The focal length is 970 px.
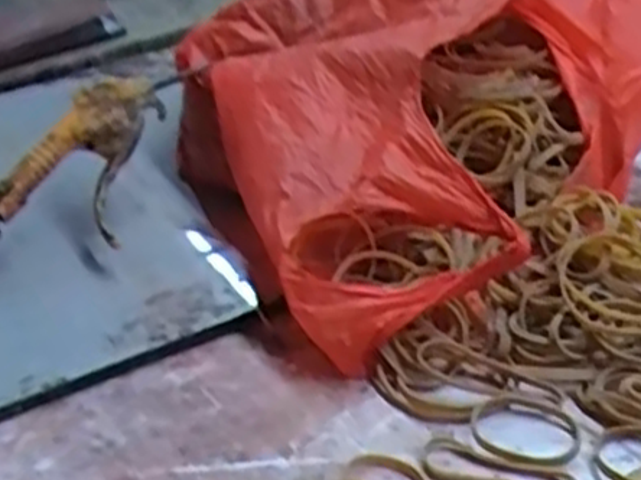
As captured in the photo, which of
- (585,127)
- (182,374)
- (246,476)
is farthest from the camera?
(585,127)

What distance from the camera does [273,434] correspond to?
1.623 ft

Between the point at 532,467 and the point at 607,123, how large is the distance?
0.241m

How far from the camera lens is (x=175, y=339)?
0.556 metres

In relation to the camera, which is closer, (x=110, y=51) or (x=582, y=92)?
(x=582, y=92)

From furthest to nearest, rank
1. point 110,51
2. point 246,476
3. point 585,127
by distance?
point 110,51, point 585,127, point 246,476

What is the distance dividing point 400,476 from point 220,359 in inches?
5.47

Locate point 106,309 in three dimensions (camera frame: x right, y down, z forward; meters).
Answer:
(-0.133, 0.043, 0.600)

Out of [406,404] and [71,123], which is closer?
[406,404]

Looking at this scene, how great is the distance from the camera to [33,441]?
0.504m

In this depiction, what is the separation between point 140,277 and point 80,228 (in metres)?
0.072

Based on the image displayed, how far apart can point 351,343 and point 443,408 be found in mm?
59

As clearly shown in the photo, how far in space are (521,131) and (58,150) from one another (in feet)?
1.000

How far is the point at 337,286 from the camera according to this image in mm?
527

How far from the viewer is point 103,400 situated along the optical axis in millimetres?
532

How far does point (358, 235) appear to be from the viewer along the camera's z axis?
567mm

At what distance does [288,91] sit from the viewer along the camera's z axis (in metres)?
0.610

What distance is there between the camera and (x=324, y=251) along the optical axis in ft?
1.853

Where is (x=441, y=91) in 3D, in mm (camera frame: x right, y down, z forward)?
(81, -100, 656)

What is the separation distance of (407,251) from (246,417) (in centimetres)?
14.4

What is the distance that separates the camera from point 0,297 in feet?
2.044

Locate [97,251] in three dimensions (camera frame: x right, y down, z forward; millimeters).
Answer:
(-146, 8, 632)

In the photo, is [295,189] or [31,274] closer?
[295,189]
